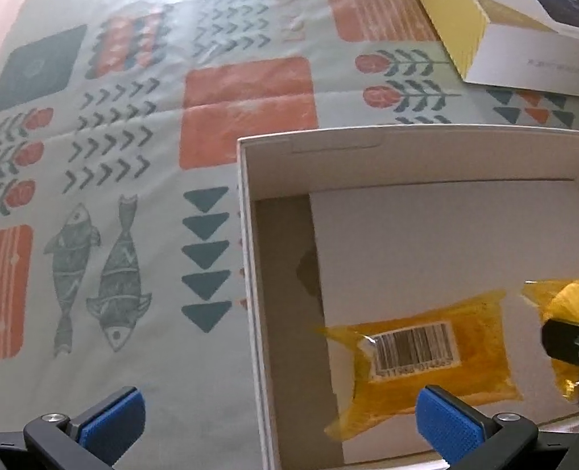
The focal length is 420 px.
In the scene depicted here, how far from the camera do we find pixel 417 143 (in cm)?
23.5

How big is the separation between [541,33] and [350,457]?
33.2 cm

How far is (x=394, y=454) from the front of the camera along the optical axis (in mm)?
212

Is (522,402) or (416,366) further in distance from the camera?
(522,402)

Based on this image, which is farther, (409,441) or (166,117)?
(166,117)

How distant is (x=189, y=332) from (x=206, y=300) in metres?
0.02

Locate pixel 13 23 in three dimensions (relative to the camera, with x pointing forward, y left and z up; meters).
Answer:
(0.406, 0.340, 0.282)

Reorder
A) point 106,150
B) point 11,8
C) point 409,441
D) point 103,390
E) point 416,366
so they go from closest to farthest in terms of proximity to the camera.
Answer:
point 416,366, point 409,441, point 103,390, point 106,150, point 11,8

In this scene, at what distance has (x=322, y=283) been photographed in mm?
251

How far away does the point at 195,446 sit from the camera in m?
0.22

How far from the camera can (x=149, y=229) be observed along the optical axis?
0.913 ft

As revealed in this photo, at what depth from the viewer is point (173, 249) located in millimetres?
272

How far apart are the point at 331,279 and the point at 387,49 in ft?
0.72

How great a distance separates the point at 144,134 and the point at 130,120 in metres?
0.02

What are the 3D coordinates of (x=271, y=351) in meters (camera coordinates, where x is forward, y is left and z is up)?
(0.237, 0.010, -0.066)

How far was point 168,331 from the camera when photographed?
25.0 centimetres

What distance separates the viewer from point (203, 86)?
1.080 ft

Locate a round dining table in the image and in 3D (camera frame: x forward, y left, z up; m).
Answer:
(55,389), at (0.235, 0.154, -0.096)
